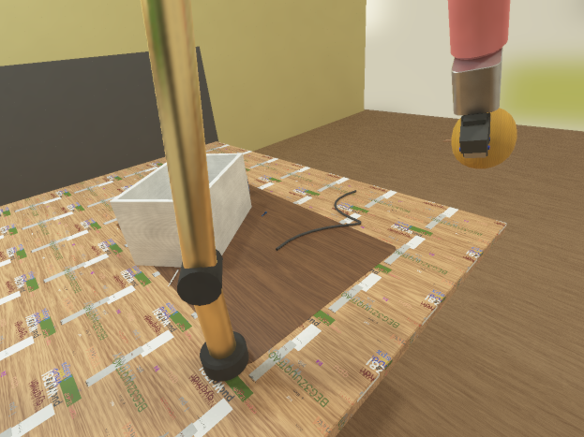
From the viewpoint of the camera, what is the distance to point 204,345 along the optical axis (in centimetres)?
50.5

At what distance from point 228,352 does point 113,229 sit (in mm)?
642

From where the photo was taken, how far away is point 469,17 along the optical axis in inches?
11.59

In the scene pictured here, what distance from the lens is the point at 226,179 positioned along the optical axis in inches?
31.24

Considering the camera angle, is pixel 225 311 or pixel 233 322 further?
pixel 233 322

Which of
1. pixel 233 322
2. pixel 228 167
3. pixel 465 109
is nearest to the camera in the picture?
pixel 465 109

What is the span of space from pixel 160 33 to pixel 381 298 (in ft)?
1.750

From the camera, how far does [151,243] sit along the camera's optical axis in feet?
2.388

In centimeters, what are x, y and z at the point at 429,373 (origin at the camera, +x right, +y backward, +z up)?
(55.4, -129.5, -62.6)

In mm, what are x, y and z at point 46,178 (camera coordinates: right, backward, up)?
(-932, -1231, 153)

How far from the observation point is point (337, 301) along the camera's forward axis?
2.003ft

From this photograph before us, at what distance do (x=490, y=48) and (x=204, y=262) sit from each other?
1.243 feet

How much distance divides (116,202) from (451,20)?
66.5 centimetres

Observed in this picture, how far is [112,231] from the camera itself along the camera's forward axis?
3.043 feet

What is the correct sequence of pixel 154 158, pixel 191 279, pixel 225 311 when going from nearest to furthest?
pixel 191 279 < pixel 225 311 < pixel 154 158

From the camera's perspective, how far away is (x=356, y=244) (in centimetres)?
76.5

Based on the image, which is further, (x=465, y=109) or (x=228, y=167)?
(x=228, y=167)

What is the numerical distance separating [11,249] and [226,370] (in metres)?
0.802

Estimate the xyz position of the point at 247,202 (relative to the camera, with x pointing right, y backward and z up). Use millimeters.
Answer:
(-130, -952, 47)

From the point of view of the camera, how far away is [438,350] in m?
1.384

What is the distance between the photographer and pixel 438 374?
4.227 feet

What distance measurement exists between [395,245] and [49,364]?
0.703 metres

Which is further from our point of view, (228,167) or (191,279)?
(228,167)
